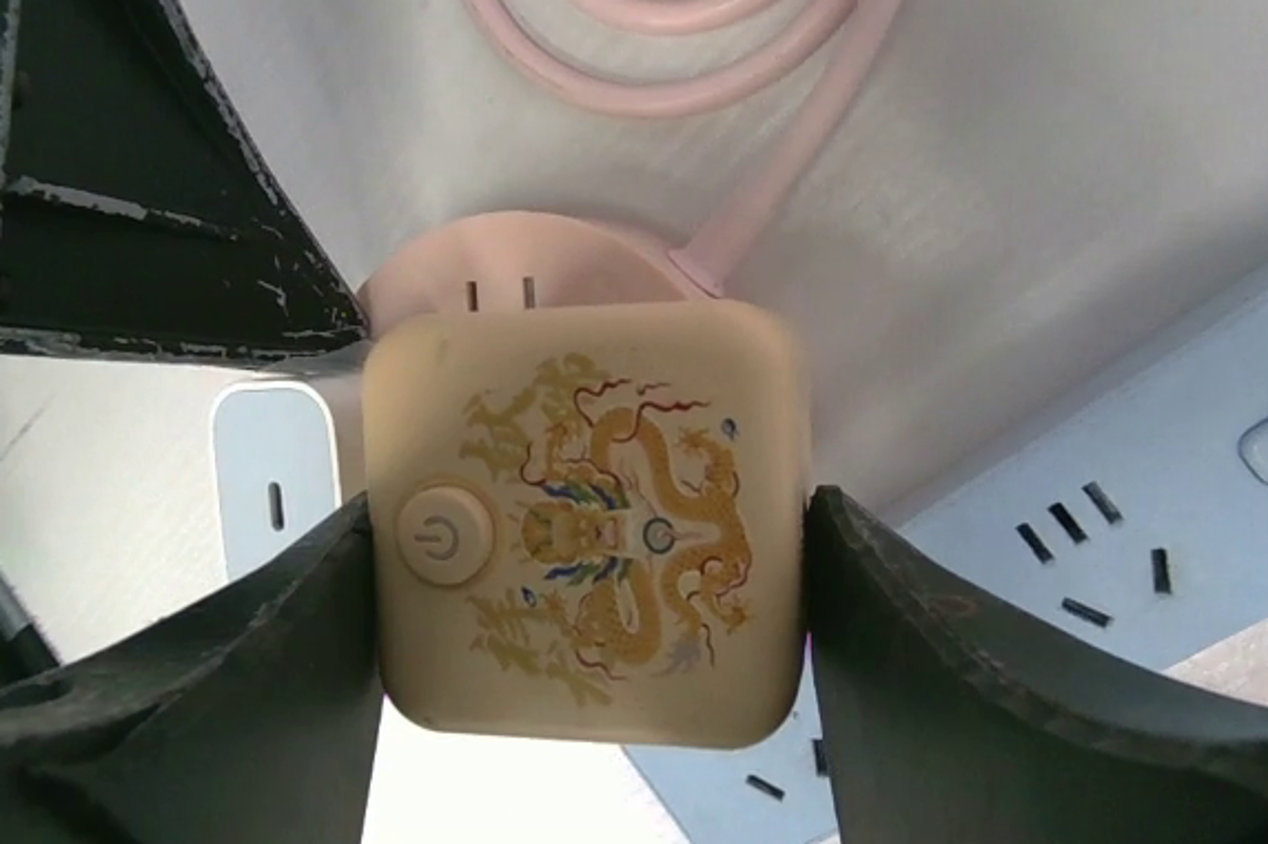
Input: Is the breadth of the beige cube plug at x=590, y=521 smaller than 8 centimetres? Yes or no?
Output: yes
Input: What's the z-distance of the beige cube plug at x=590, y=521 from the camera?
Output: around 0.114 metres
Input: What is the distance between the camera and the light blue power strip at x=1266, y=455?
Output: around 0.145 metres
